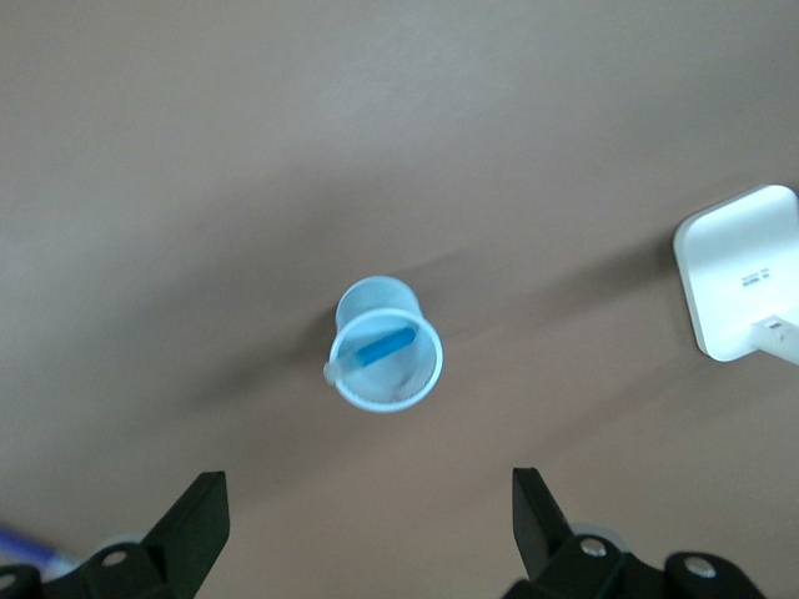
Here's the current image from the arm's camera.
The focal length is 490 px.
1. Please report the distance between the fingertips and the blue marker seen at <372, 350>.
From the end effector fingertips to the blue marker seen at <372, 350> it is 288 mm.
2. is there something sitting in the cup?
yes, there is
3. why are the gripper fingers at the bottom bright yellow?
they're not yellow, the gripper fingers are black.
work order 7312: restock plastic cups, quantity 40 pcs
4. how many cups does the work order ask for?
40 pcs
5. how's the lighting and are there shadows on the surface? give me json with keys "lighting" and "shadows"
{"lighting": "dim and uneven", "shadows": true}
